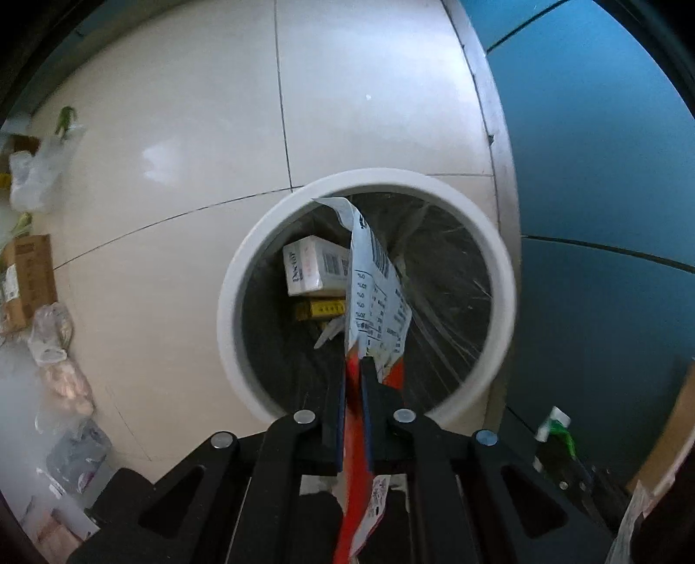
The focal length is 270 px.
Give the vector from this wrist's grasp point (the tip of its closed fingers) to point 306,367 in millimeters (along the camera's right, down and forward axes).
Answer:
(-46, 50, 158)

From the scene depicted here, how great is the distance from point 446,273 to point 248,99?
44.2 centimetres

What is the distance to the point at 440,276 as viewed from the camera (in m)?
0.286

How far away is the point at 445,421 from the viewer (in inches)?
8.85

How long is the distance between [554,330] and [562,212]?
174 mm

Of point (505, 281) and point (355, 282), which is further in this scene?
point (505, 281)

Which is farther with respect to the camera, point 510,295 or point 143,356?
point 143,356

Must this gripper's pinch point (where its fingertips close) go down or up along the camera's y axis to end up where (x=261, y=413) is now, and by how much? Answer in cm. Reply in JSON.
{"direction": "down", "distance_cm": 6.4}

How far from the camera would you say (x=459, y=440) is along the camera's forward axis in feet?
0.230

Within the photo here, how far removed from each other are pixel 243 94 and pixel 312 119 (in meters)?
0.146

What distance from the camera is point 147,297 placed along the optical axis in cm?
40.8

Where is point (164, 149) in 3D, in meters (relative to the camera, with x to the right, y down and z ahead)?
(-0.342, -0.269, 0.349)

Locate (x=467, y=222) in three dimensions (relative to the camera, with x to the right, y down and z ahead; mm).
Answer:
(97, -57, 193)

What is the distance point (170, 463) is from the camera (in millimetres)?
507

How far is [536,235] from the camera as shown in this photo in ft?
1.047

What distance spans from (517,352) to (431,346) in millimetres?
242

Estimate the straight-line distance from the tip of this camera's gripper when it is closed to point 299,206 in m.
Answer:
0.115

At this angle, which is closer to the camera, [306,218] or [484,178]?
[306,218]

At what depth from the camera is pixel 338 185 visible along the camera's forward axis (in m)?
0.182

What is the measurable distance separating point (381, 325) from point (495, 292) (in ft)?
0.444

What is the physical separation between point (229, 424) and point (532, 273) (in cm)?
66.6

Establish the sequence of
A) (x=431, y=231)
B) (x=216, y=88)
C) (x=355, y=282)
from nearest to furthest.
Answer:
1. (x=355, y=282)
2. (x=431, y=231)
3. (x=216, y=88)

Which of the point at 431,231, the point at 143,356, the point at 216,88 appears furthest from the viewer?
the point at 143,356

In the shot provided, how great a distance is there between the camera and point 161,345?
1.424 ft

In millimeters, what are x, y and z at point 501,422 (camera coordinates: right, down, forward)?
(340, 287, 459)

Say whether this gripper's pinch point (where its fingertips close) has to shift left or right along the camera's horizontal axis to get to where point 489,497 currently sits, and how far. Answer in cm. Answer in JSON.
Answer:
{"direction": "right", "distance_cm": 3.5}

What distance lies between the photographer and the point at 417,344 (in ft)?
1.025
